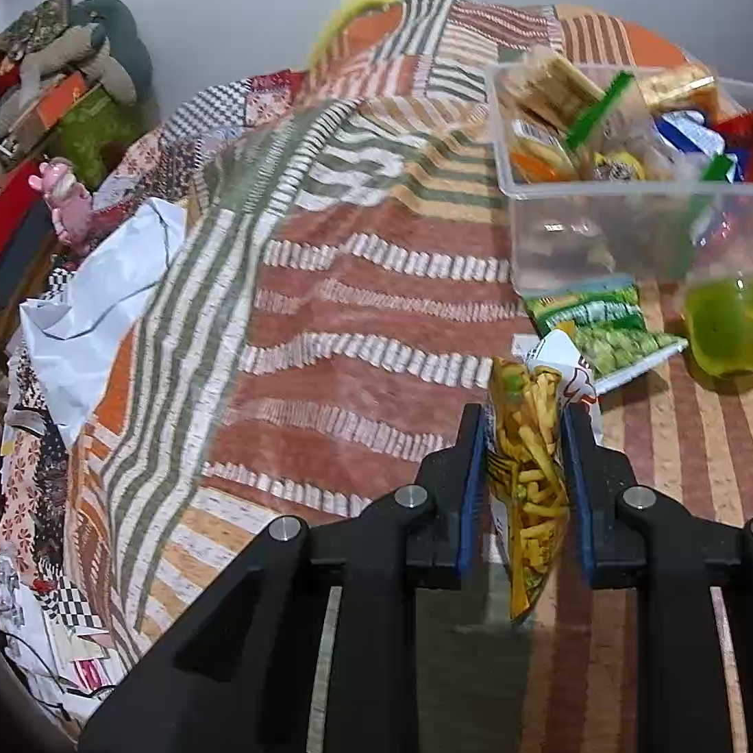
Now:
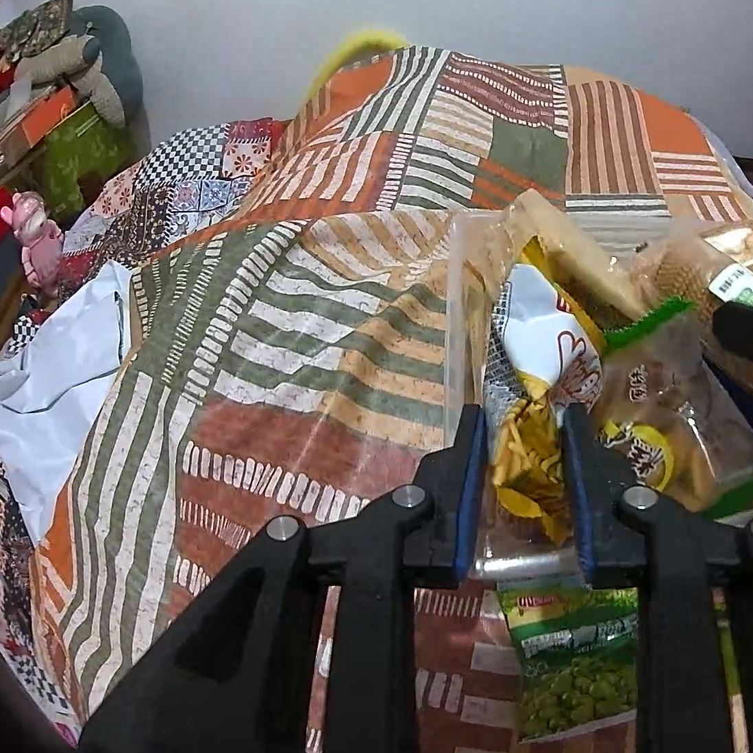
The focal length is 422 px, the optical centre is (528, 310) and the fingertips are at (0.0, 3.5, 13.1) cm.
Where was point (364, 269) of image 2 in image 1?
[408, 131]
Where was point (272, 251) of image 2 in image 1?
[339, 115]
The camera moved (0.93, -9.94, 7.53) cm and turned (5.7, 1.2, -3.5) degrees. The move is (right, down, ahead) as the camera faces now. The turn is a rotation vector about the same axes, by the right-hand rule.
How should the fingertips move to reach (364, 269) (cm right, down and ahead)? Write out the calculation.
Same point in image 1: (408, 131)
Lens distortion: too large to triangulate
Depth by eye ≈ 26.3 cm
Right of the camera ≈ -10.8 cm
Down from the camera ≈ -2.7 cm
Offset = (right, down, depth) − fingertips = (-10.8, -2.7, 26.3) − (0.0, 3.5, 13.1) = (-10.8, -6.2, 13.2) cm
Would the fingertips close on that exact spot? no
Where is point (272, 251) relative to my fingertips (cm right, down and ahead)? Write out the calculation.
Same point in image 1: (339, 115)
Lens distortion: too large to triangulate
Depth by eye ≈ 22.5 cm
Right of the camera ≈ -15.9 cm
Down from the camera ≈ -3.6 cm
Offset = (right, down, depth) − fingertips = (-15.9, -3.6, 22.5) − (0.0, 3.5, 13.1) = (-15.9, -7.1, 9.4) cm
Would the fingertips close on that exact spot? no
